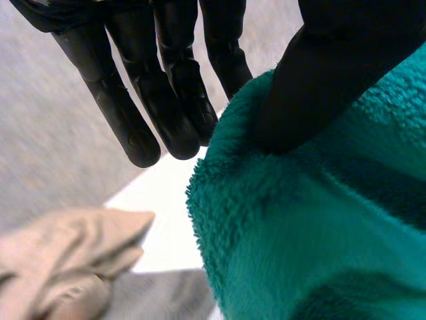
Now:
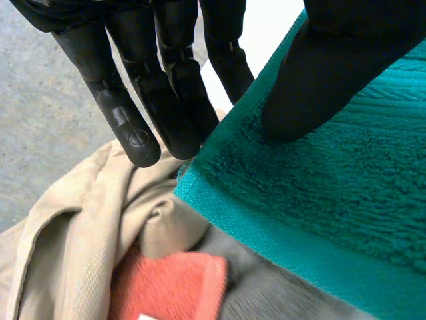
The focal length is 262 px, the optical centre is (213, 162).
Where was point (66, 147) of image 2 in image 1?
[20, 186]
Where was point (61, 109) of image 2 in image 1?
[30, 154]
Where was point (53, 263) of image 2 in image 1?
out of view
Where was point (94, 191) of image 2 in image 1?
[32, 262]
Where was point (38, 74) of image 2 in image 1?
[24, 123]
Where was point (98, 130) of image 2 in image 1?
[55, 180]
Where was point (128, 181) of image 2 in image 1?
[60, 261]
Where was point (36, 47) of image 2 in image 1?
[32, 103]
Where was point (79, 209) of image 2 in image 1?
[16, 275]
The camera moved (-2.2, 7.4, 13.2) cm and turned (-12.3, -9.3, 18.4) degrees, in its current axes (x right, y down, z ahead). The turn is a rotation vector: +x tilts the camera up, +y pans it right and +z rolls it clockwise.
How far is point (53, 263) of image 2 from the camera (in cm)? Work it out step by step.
Match in image 1: out of view, so can't triangulate
Depth ~ 18.1 cm
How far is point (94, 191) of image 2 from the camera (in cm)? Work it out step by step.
Match in image 1: (32, 262)
Lens distortion: small
Corrected for the turn = (32, 262) rotated by (12.3, 9.3, -18.4) degrees = (124, 235)
Shift in y = 235 - 191 = 44 px
Pixels from centre = 235 - 162 = 73 px
Depth = (focal length * move down - pixels from centre * move ahead) / shift = (262 * 7.4 - 73 * 13.2) / 44 = (1938.8 - 963.6) / 44 = 975.2 / 44 = 22.2 cm
